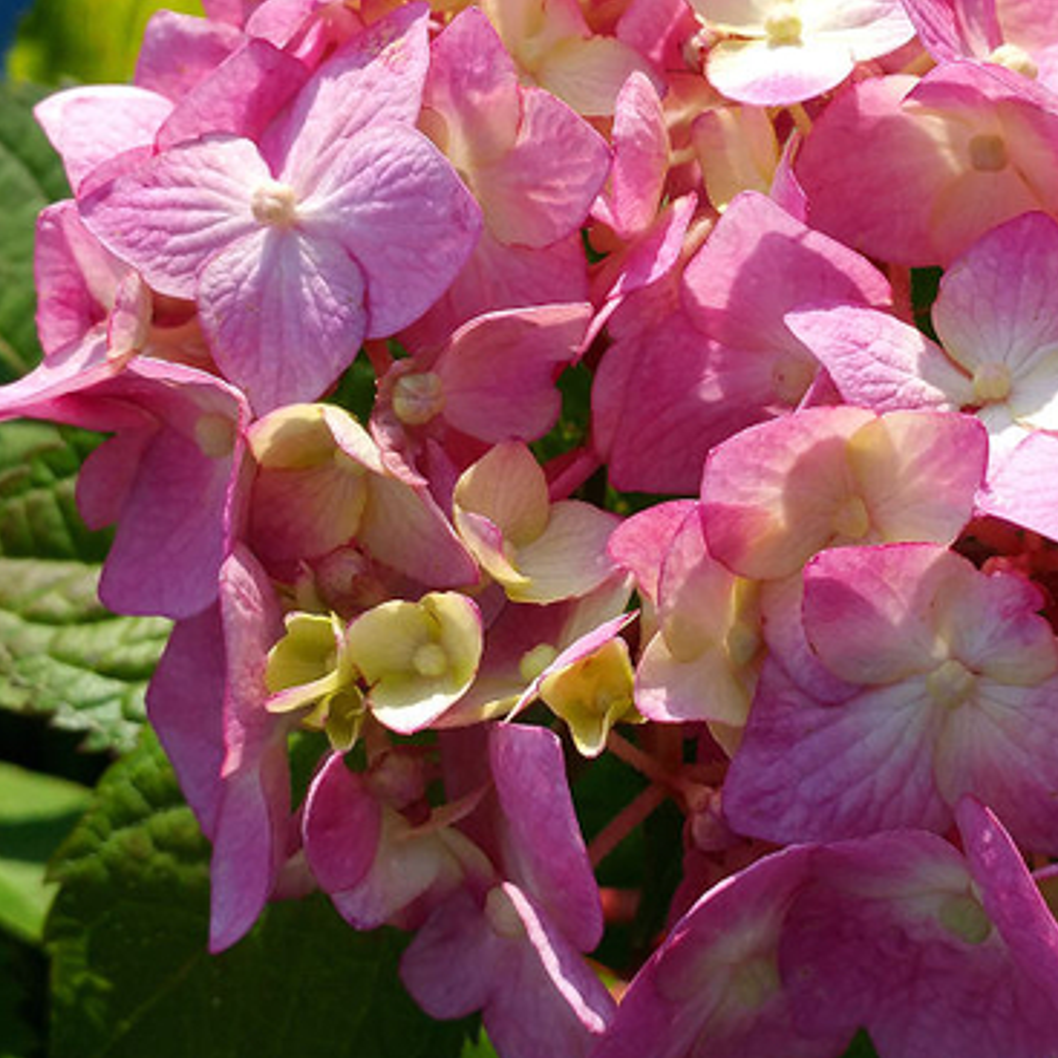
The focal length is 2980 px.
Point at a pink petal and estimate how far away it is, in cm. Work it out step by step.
Position in the image: (393, 220)
Edge pixels: (361, 134), (428, 309)
Size in the image = sqrt((428 - 361)**2 + (309 - 134)**2) = 187 px
Physical size ~ 1.6 cm
Depth = focal length * physical size / size in the image = 2980 * 1.6 / 187 = 25.5 cm
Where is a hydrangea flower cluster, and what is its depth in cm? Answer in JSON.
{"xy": [834, 428], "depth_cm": 24.3}
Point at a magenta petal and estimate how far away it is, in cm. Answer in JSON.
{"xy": [690, 1021], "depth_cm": 25.5}
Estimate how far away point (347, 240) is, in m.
0.255
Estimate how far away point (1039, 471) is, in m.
0.245
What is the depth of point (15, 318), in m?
0.361
